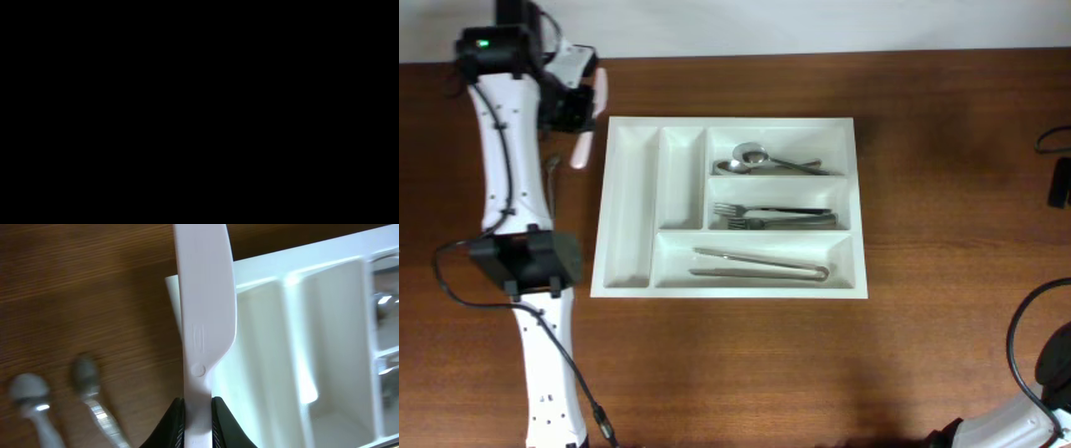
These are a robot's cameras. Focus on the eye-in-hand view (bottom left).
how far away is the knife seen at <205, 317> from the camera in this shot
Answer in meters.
0.082
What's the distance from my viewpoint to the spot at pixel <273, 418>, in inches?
9.8
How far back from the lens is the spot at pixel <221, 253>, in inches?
3.1
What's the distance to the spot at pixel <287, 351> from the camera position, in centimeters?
23.7
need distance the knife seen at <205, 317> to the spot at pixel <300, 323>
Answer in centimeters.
19.1
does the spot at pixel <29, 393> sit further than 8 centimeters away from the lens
yep
